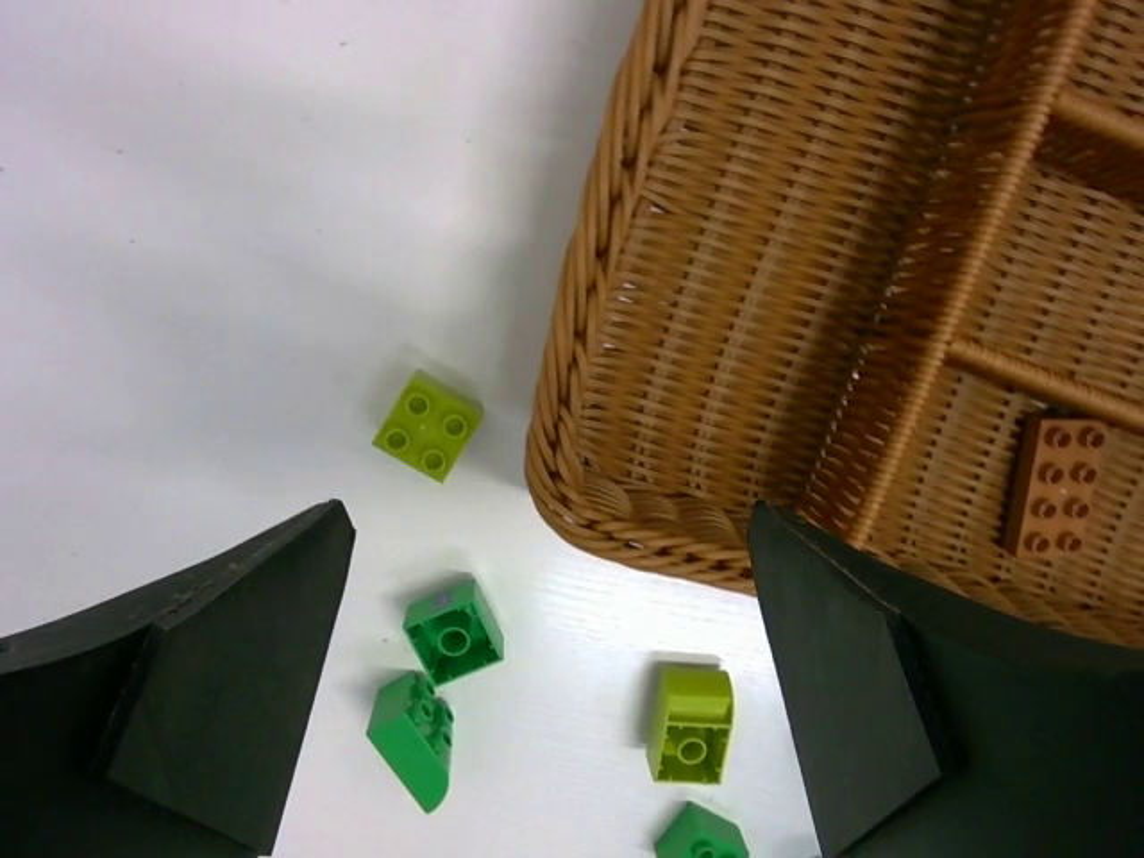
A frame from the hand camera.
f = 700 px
Suppose a robot must pull the orange-brown lego located at (x=1059, y=465), not push it, so it ends up further off-centre in the image. Which side of the orange-brown lego located at (x=1059, y=465) should the gripper hold, left or right?
Answer:
right
Facing the camera, which way do I nudge the lime green brick located at (x=431, y=424) so it gets nearer the orange-brown lego located at (x=1059, y=465), my right or left?
Answer:
left
